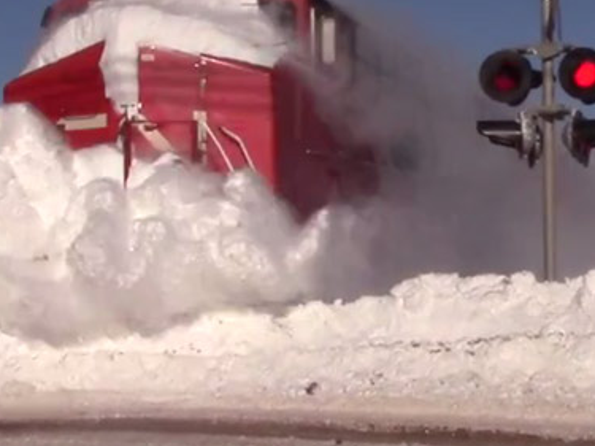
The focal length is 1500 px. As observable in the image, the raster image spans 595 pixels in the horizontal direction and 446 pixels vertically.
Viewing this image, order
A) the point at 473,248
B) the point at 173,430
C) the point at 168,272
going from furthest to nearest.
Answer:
the point at 473,248 → the point at 168,272 → the point at 173,430

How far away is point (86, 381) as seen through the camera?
11.5m

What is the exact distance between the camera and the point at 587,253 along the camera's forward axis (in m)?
19.6

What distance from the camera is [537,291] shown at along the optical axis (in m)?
11.9

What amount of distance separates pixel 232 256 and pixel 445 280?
1.82 meters

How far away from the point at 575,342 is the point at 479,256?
252 inches

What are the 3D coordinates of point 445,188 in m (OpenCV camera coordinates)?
(1.62, -0.38, 16.50)

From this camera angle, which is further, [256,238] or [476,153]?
[476,153]

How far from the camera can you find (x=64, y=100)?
529 inches

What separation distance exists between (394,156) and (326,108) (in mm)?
1734

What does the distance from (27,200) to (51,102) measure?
162 cm

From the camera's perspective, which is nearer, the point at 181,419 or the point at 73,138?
the point at 181,419

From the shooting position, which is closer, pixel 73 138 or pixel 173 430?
pixel 173 430

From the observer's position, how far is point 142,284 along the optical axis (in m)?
11.7

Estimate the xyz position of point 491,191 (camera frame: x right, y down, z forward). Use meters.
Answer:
(2.28, -0.37, 17.76)

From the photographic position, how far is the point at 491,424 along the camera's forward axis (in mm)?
9848

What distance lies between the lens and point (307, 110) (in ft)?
44.4

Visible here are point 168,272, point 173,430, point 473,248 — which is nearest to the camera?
point 173,430

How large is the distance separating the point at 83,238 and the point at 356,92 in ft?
12.0

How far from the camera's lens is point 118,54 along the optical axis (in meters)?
13.1

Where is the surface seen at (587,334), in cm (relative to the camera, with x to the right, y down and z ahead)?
(214, 82, 1113)

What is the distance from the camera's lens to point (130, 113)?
1295 centimetres

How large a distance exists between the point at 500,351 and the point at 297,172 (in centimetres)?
325
